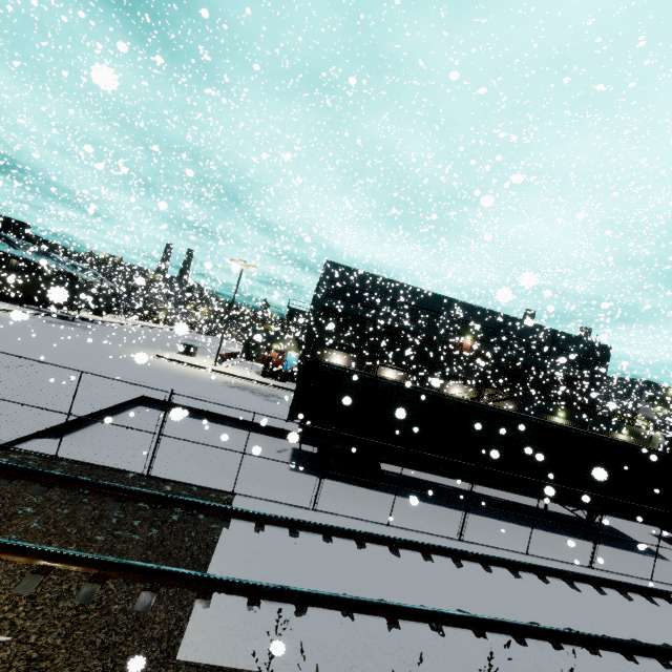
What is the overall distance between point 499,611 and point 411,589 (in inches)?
68.4

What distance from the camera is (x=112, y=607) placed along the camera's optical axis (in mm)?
4391

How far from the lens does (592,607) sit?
742 cm

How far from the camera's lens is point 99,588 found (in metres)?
4.54

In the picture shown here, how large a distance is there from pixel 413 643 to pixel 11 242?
59.4 meters

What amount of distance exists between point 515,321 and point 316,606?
46.7m

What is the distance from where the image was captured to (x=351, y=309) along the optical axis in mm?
41969

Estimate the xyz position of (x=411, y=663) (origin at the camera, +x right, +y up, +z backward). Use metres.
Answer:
(1.07, -4.65, -4.77)

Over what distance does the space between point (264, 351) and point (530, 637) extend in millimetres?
44881

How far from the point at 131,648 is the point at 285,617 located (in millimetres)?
1956

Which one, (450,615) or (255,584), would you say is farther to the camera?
(450,615)

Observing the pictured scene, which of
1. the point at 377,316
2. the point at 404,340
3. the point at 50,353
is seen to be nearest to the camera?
the point at 50,353

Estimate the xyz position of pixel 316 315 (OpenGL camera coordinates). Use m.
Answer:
(-2.21, 2.33, -38.16)

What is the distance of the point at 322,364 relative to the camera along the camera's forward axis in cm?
1217

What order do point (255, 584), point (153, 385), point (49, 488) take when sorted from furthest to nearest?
point (153, 385), point (49, 488), point (255, 584)

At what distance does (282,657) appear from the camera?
436 cm

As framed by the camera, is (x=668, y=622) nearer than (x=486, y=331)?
Yes

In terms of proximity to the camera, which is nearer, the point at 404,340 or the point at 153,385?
the point at 153,385

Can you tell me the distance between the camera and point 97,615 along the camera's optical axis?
167 inches

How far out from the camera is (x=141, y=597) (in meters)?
4.58

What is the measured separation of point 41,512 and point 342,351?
35097 mm

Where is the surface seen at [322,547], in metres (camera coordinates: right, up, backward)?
(-0.27, -4.34, -6.90)

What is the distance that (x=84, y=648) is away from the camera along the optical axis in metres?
3.88
